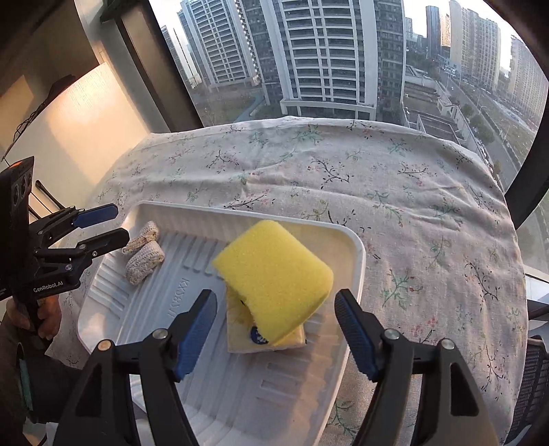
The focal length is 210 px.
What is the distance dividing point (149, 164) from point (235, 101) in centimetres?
38.6

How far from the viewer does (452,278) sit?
13.8cm

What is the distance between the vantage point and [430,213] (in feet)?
0.580

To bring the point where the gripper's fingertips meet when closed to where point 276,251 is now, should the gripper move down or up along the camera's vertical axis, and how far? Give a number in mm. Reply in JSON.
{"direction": "up", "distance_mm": 28}

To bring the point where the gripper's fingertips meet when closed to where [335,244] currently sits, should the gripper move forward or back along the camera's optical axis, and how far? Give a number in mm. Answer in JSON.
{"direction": "forward", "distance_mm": 30}

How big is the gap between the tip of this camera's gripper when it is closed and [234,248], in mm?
41

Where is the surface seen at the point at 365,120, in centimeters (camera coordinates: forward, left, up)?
(26.4, -13.8, 17.9)

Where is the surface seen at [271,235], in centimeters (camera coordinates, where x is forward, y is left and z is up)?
(13.8, 0.2, 0.2)

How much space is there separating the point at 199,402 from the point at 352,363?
129mm

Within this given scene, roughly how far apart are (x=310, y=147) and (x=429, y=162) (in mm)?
169

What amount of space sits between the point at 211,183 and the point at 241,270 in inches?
6.55

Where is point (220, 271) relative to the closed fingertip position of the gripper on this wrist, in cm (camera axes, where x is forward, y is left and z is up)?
(0.1, 3.6, 1.5)

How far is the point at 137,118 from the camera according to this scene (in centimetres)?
47.6

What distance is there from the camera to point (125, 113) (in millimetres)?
431

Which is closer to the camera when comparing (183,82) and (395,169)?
(395,169)

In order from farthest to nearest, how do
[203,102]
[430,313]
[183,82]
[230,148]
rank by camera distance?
1. [203,102]
2. [183,82]
3. [230,148]
4. [430,313]

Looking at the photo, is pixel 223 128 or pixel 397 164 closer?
pixel 397 164

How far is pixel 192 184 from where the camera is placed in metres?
0.265

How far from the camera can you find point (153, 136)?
1.423 feet

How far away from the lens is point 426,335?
0.123m

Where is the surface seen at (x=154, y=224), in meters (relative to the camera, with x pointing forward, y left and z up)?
(0.218, 0.140, 0.016)

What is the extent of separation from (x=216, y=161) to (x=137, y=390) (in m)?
0.302

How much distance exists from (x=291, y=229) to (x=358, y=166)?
5.10 inches

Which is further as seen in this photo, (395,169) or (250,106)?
(250,106)

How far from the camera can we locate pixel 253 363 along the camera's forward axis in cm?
14.2

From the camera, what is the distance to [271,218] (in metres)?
0.174

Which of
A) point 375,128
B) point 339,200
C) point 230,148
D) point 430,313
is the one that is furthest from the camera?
point 230,148
